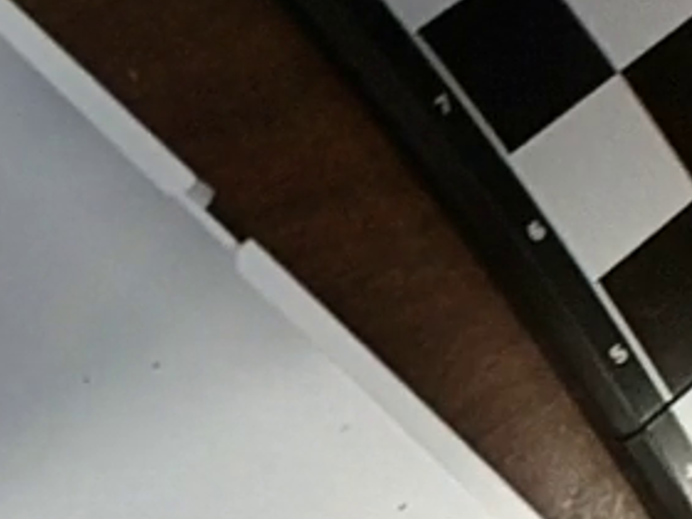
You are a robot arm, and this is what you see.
(1) What depth would a depth sensor at the camera report for the surface at 658,423?
Solution: 17.1 cm.
(2) What depth would a depth sensor at the camera report for the surface at 236,282?
Solution: 17.5 cm.
(3) What depth would a depth sensor at the camera report for the surface at 112,233?
Solution: 17.3 cm.
(4) What depth would a depth sensor at the camera report for the surface at 82,90?
Solution: 13.6 cm.
(5) What depth would a depth sensor at the camera report for the surface at 352,40?
Solution: 16.6 cm.
